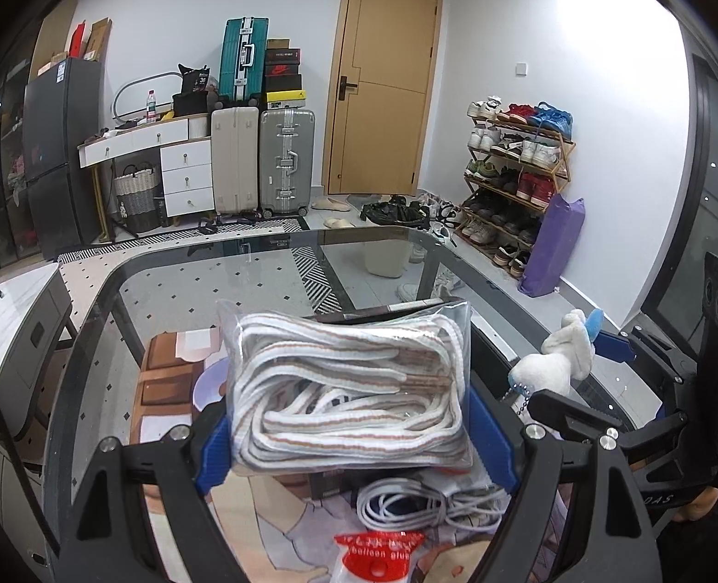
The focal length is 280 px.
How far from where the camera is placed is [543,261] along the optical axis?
1249mm

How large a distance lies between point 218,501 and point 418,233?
0.620 meters

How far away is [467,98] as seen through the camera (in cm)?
177.7

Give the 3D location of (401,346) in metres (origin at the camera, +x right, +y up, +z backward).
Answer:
(0.015, -0.019, -0.098)

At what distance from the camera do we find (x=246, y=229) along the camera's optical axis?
1.620 meters

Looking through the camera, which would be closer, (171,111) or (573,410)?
(573,410)

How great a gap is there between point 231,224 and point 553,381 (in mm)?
1828

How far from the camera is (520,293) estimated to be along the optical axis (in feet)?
4.444

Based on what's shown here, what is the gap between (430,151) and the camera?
7.845ft

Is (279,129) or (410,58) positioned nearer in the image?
(279,129)

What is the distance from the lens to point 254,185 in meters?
1.658

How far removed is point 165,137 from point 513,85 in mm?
2285

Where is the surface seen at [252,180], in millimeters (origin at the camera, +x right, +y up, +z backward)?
(-687, 722, -1633)

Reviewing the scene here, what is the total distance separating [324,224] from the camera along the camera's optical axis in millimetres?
1769

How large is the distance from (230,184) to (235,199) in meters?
0.112

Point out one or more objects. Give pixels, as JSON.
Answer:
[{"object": "red-labelled packet", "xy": [374, 552]}, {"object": "bagged white cable", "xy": [429, 502]}, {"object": "glass table", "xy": [177, 286]}]

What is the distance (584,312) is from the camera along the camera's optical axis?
123.1 cm

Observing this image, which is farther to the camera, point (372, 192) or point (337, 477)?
point (372, 192)
